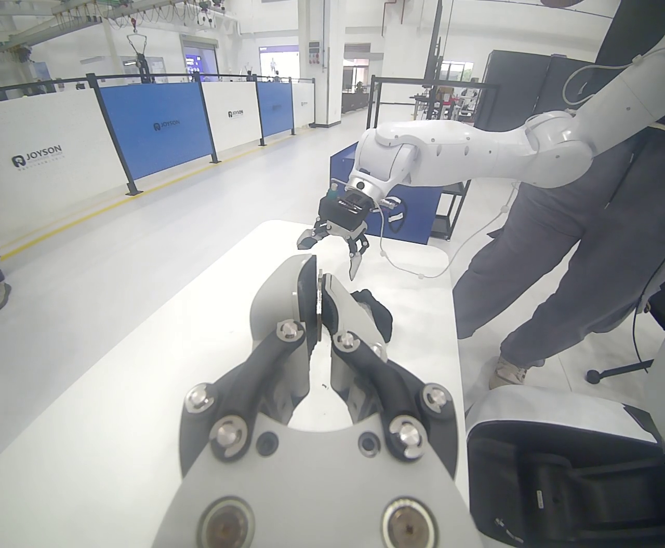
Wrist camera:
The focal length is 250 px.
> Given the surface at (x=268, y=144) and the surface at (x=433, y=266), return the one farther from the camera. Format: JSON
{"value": "surface at (x=268, y=144)"}
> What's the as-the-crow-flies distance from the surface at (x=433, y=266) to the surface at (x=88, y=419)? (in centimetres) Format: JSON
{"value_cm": 74.4}
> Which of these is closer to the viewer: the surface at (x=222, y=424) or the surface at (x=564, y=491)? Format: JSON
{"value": "surface at (x=222, y=424)"}
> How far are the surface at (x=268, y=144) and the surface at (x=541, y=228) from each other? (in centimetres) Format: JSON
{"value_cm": 533.8}
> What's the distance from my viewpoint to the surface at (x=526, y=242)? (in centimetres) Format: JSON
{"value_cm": 71.0}
